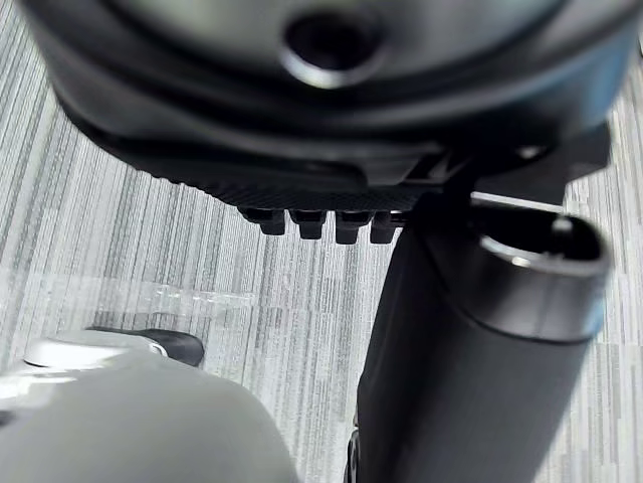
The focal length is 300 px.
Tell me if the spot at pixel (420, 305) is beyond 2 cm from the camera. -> yes
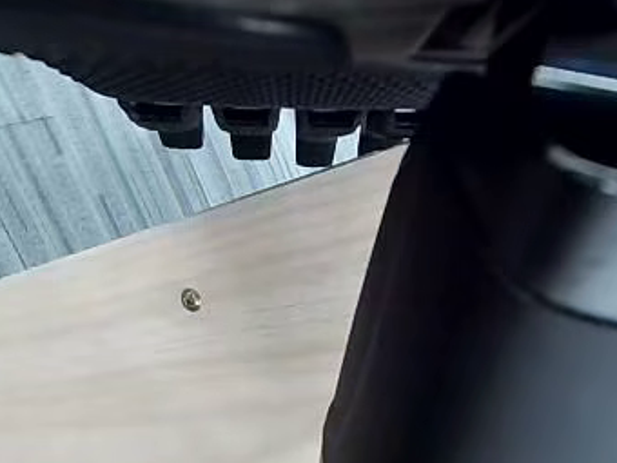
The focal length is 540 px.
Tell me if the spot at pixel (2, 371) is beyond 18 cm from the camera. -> yes
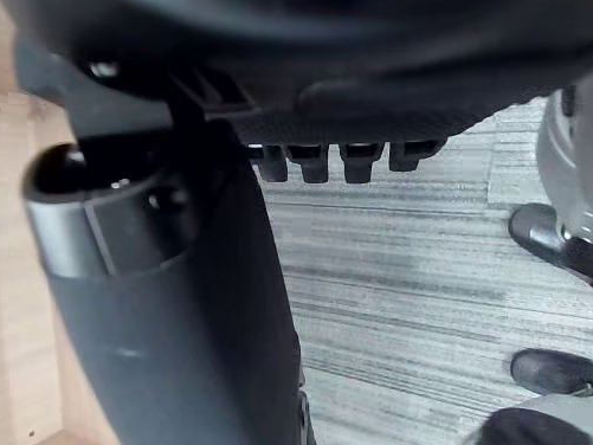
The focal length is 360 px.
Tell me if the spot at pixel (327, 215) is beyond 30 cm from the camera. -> yes
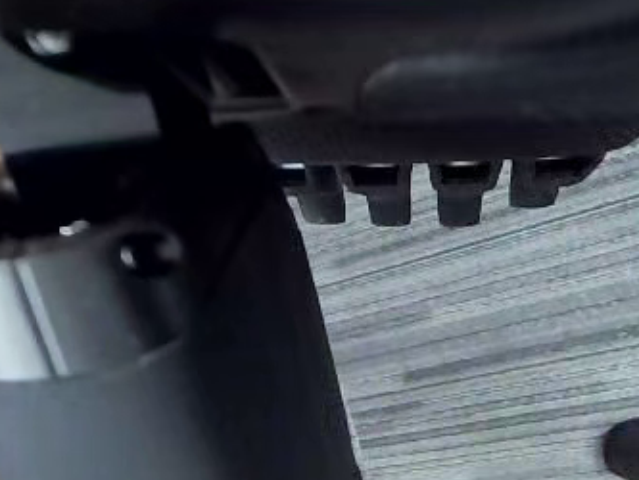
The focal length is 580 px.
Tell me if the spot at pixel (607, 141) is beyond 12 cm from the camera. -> no
